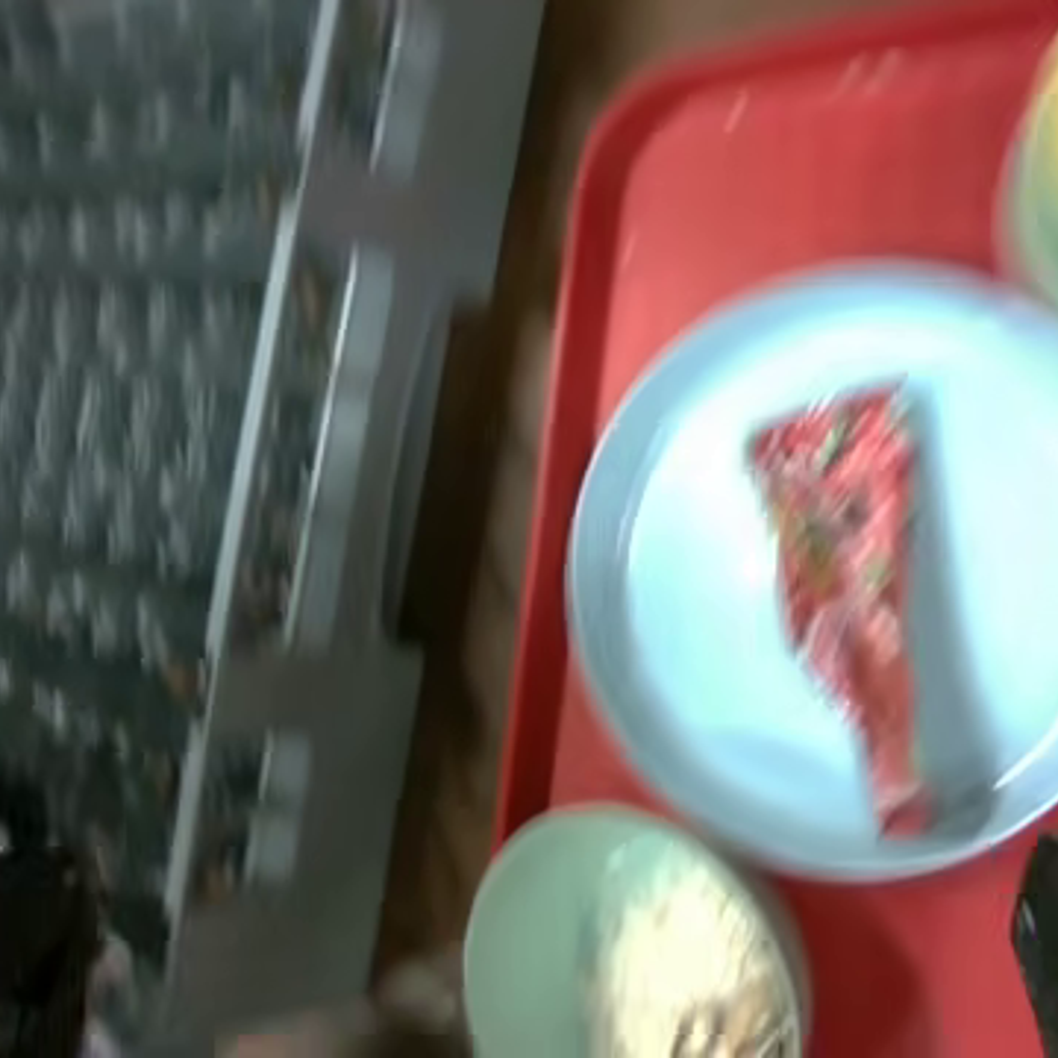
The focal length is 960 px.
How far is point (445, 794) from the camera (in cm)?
40.2
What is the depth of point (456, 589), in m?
0.41
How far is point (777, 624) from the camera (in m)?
0.32
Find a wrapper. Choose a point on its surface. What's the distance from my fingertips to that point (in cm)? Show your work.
Where the fingertips would meet: at (556, 877), depth ≈ 9.5 cm
Wrapper: at (847, 574), depth ≈ 31.0 cm
Ahead = object depth - fingertip depth = 31.0 - 9.5 = 21.5 cm
Right of the fingertips ≈ 9.4 cm
Down from the fingertips ≈ -1.9 cm
Straight-line distance = sqrt(ahead^2 + right^2 + down^2) = sqrt(21.5^2 + 9.4^2 + (-1.9)^2) = 23.5 cm
